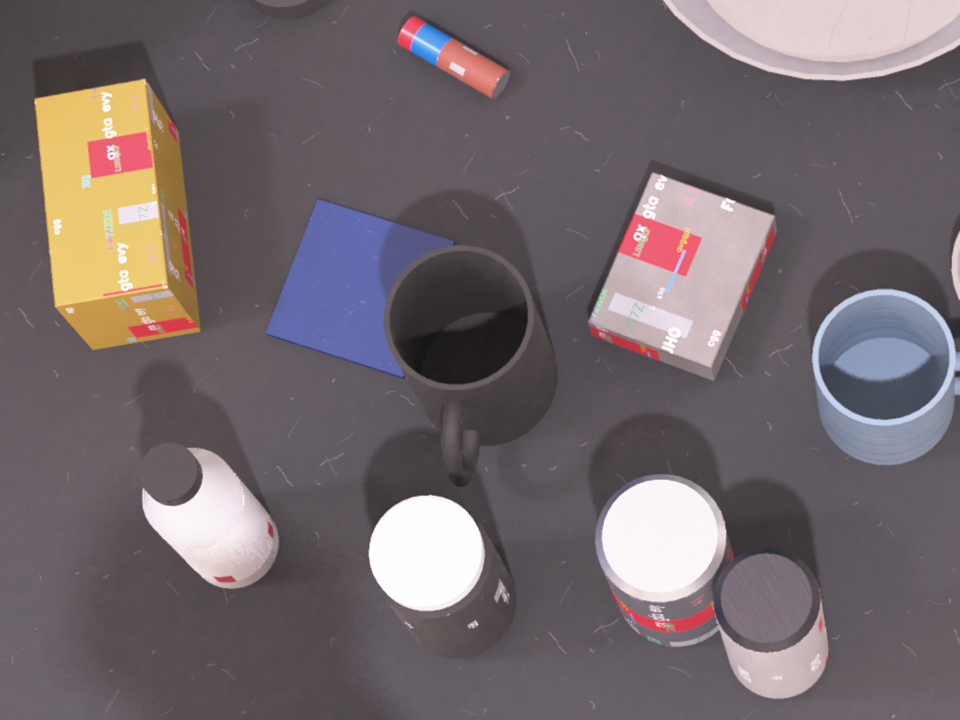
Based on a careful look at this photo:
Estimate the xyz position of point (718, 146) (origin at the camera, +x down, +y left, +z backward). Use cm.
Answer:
(-11.9, -13.3, -179.6)

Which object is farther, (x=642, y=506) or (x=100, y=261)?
(x=100, y=261)

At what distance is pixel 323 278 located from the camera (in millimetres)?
1801

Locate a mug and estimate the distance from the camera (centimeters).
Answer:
(466, 341), 177.9 centimeters

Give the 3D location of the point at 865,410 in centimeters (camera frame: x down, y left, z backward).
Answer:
(2.7, -20.9, -173.8)

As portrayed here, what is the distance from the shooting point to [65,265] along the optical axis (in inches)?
68.43

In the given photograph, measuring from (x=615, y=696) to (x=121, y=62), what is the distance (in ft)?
1.55

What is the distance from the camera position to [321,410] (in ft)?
5.85

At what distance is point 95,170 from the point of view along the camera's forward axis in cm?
175.1

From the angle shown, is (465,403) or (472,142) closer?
(465,403)

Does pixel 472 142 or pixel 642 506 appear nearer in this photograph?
pixel 642 506

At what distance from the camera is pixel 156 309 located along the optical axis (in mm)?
1760

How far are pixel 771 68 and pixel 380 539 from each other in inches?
13.92

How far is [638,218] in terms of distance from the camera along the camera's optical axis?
1761 mm

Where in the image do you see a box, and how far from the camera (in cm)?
(683, 276), 174.8 cm

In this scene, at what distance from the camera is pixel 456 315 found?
1777 mm

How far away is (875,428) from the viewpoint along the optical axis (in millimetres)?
1661

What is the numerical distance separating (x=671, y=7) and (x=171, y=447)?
38.7cm

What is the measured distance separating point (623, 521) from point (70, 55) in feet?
1.55
